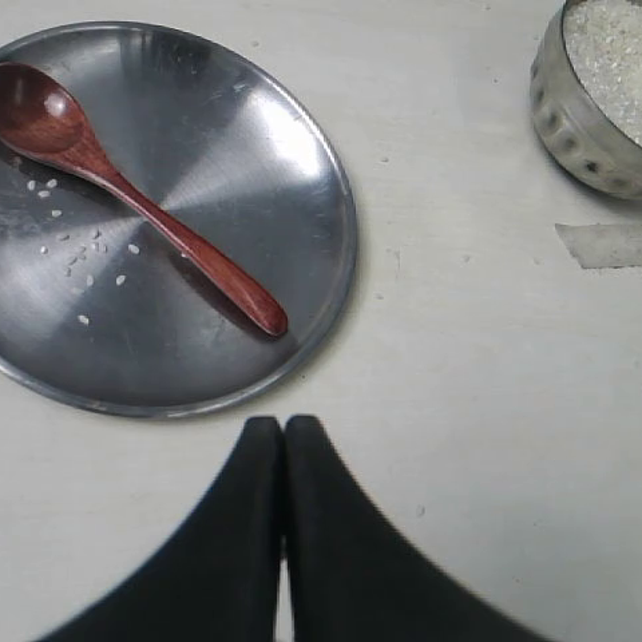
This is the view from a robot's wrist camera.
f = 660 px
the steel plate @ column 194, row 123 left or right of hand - Left
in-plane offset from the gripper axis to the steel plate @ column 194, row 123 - Left by 4.2 cm, then up by 3.4 cm
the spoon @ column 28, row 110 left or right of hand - Left
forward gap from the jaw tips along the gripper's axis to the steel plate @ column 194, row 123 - 24.1 cm
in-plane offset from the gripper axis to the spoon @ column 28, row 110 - Left by 11.4 cm, then up by 4.3 cm
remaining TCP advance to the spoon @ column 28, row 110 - 21.1 cm
